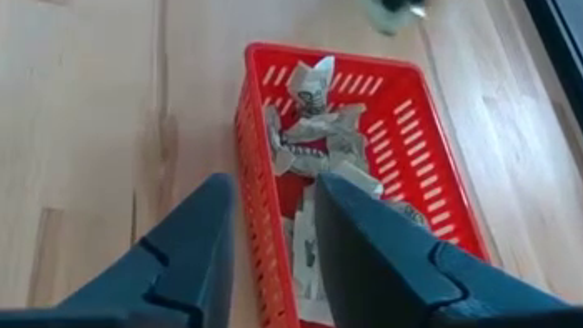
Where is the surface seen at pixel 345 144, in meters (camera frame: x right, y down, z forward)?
(0.030, -0.012, 0.320)

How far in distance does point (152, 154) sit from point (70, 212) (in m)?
0.054

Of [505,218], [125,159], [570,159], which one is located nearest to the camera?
[125,159]

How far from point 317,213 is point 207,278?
0.042m

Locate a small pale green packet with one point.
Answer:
(382, 12)

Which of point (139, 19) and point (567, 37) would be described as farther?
point (567, 37)

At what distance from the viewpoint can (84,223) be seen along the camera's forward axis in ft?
0.843

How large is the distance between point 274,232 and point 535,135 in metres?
0.281

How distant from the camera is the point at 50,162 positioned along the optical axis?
263mm

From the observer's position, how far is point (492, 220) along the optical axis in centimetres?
37.5

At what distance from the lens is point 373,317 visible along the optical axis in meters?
0.079

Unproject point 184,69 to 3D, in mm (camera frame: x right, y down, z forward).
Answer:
(-66, -58, 324)

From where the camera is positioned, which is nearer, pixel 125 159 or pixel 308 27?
pixel 125 159

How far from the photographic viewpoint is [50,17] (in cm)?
29.9

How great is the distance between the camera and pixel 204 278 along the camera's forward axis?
0.221 ft

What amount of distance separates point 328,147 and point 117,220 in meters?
0.127

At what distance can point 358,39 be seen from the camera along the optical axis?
0.404 m

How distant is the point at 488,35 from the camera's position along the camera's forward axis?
1.565ft
